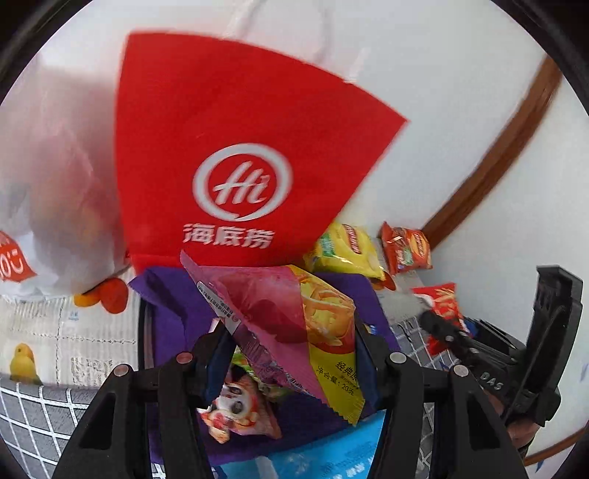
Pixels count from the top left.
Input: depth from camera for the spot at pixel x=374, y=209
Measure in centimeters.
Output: 45.3 centimeters.
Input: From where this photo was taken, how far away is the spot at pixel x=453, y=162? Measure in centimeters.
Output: 38.3 centimeters.
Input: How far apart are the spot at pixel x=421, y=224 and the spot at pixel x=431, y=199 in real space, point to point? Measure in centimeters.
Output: 10.9 centimeters.
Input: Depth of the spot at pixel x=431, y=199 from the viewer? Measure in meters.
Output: 0.481 meters.
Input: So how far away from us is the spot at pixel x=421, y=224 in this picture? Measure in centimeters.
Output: 57.3 centimeters.
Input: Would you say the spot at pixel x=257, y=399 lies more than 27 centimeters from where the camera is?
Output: No.
